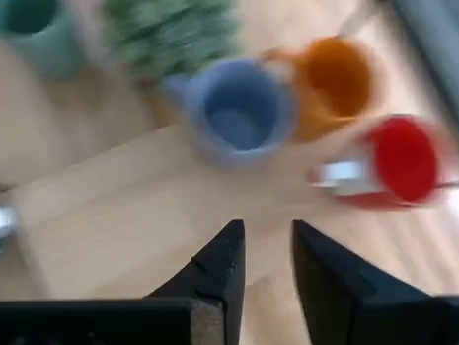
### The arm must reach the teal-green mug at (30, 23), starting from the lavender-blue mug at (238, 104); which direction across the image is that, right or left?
left

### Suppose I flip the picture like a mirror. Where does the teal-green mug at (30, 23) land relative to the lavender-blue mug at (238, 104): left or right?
right

